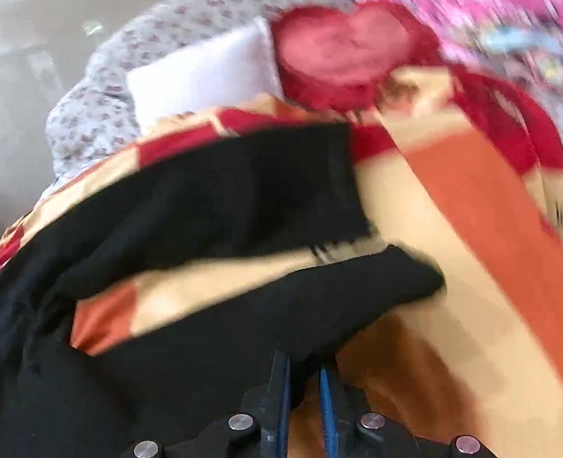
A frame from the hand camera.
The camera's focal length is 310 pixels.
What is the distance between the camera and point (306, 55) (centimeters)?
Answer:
69.9 centimeters.
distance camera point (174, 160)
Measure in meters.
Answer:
0.265 meters.
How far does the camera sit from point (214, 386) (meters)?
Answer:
0.149 meters.
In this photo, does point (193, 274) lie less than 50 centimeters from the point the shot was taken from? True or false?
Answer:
True.
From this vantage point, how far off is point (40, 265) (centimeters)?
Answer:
27.2 centimeters.
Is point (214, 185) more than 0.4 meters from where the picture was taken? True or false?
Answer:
False.
